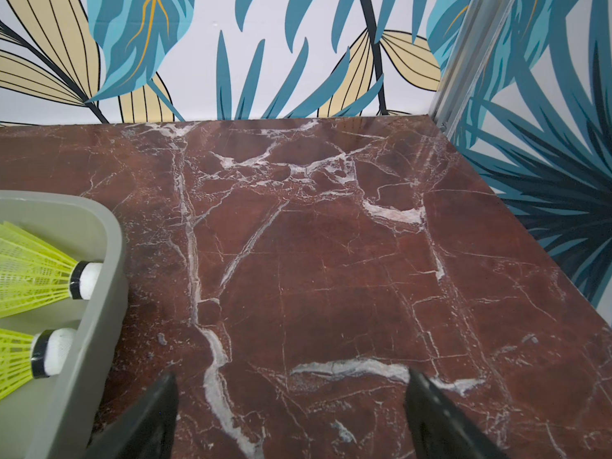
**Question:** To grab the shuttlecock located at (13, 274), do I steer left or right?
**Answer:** Left.

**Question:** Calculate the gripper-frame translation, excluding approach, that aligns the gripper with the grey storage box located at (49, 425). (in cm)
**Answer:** Left by 10.0 cm, down by 3.1 cm.

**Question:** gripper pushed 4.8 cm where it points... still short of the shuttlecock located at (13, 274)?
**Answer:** Yes.

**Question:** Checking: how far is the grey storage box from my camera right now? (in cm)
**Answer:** 11.4 cm.

